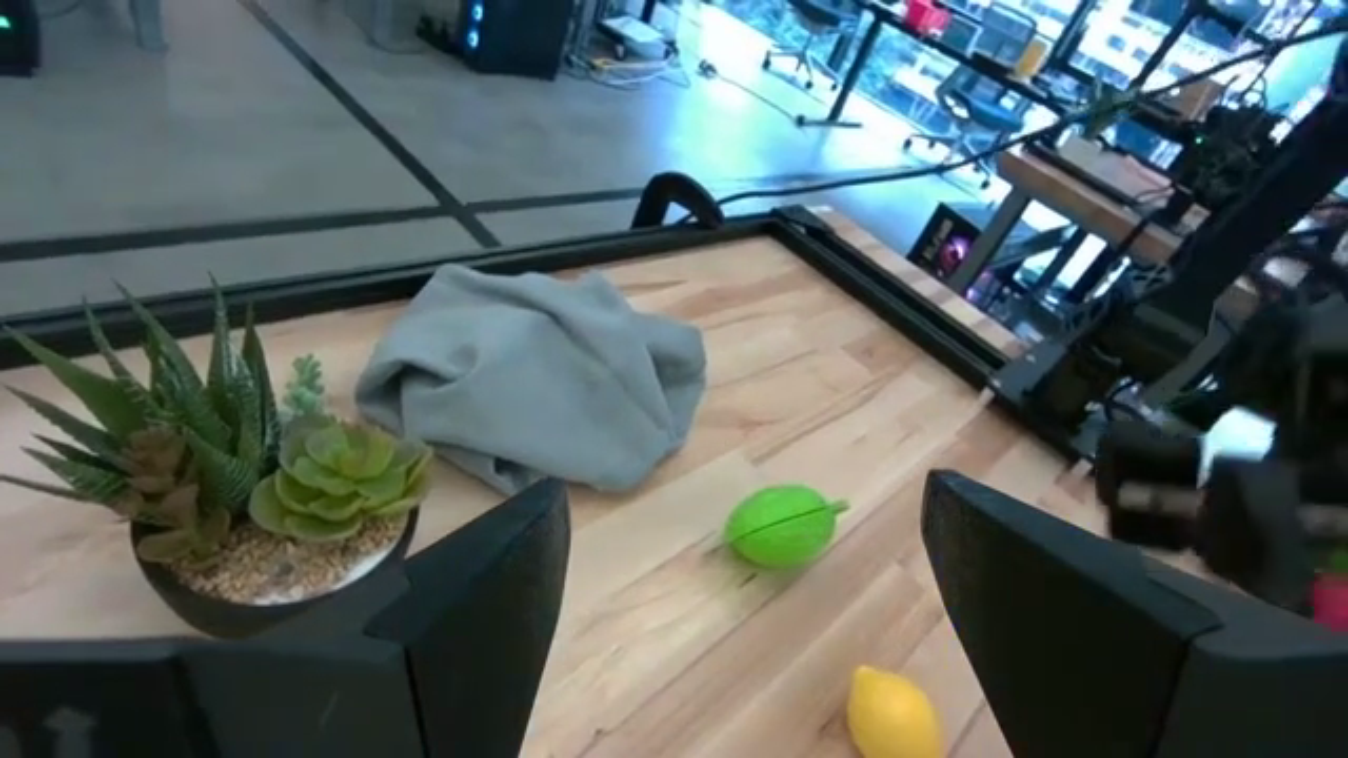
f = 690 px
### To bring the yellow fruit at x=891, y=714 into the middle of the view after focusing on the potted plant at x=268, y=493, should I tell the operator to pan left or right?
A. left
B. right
B

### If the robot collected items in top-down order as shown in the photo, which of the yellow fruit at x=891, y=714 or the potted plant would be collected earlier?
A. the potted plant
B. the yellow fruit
A

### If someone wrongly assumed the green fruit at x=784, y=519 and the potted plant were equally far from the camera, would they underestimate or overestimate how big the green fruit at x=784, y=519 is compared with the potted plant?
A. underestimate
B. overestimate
A

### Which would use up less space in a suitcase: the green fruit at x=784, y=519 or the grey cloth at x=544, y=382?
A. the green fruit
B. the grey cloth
A

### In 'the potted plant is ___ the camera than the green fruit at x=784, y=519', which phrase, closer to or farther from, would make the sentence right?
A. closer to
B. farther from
A

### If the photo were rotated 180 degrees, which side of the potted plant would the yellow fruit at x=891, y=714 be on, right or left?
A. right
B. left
B

